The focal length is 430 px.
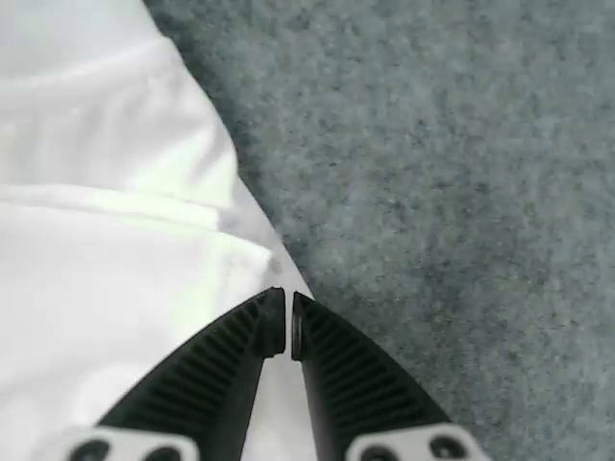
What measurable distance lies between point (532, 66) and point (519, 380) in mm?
123

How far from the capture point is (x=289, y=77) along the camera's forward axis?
0.473 feet

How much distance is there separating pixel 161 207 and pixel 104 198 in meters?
0.016

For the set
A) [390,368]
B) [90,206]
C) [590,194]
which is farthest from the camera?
[590,194]

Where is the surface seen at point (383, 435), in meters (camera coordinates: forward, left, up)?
(0.077, -0.012, -0.036)

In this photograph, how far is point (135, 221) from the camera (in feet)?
0.420

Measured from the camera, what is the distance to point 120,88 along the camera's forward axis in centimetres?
13.1

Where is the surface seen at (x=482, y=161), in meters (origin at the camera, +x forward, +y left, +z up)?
(0.163, -0.062, 0.026)

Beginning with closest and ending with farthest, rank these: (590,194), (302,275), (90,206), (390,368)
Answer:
(390,368), (90,206), (302,275), (590,194)

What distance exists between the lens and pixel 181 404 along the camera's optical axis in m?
0.085

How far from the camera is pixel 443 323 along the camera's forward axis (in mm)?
167

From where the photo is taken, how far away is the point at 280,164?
14.7 centimetres

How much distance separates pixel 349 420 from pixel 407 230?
0.089 m

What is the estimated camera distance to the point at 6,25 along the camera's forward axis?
0.122 m

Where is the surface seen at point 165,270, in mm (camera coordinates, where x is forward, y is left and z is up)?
(130, 45, -12)

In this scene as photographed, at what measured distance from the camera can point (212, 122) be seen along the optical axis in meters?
0.137

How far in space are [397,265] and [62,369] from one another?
113mm

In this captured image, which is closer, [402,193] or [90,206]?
[90,206]

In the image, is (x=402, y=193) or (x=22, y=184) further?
(x=402, y=193)

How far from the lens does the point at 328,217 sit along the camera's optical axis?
0.500ft

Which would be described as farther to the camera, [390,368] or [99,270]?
[99,270]

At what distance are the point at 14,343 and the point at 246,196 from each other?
0.083 meters
